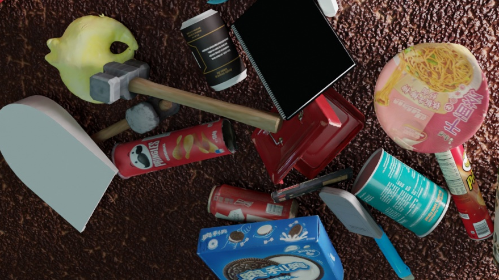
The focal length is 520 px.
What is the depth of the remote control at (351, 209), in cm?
96.2
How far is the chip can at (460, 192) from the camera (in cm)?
93.4
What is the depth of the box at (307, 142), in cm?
92.2
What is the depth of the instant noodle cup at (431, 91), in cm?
86.0
